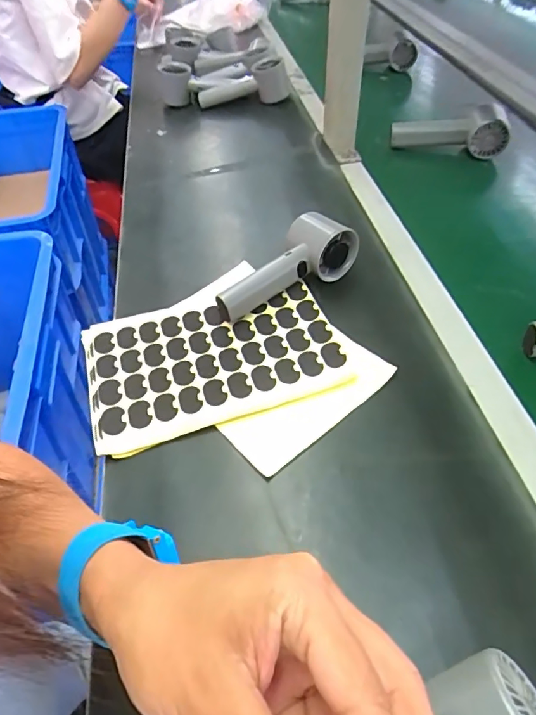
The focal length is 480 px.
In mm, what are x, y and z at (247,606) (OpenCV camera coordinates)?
(-7, 83, 161)

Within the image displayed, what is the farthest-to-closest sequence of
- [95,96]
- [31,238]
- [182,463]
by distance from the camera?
[95,96] > [31,238] > [182,463]

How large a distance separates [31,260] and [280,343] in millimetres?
485

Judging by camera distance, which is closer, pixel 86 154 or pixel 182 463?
pixel 182 463

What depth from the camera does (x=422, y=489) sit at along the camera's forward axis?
35.3 centimetres

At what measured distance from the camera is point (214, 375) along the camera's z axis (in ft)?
1.42

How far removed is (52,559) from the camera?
0.756 ft

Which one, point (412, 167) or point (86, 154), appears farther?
point (86, 154)

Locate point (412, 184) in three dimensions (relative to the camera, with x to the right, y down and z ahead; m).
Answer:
(0.233, -0.278, 0.775)

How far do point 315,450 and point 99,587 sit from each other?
0.712 ft

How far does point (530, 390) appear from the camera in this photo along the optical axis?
1.476 feet

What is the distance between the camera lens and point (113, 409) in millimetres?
416

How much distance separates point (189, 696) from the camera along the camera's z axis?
149 mm

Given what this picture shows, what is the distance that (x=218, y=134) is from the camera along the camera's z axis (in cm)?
80.7

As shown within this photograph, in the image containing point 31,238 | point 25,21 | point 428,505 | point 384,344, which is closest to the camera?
point 428,505

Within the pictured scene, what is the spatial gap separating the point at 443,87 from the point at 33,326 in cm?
89.4

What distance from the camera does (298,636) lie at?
6.07 inches

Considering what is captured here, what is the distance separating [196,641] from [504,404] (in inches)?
12.84

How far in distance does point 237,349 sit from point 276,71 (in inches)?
24.79

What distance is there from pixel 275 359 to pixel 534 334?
0.753 ft

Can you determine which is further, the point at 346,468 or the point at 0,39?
the point at 0,39

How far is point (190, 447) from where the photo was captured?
39.5 cm

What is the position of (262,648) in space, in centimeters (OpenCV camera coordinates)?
(-0.2, 9.5, 15.8)
